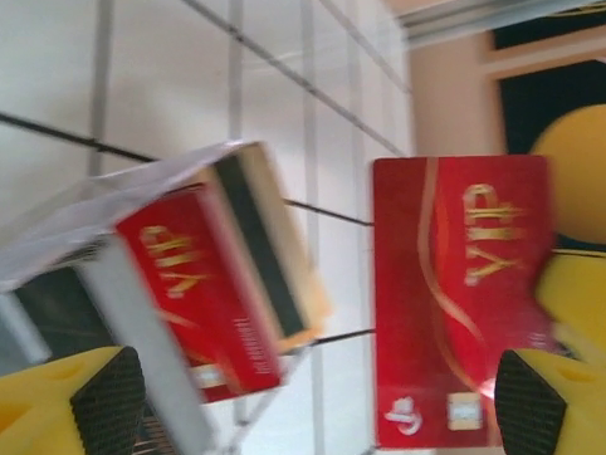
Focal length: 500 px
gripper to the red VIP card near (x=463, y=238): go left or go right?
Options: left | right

right

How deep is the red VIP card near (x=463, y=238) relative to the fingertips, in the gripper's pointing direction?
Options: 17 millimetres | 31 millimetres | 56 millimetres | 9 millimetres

56 millimetres

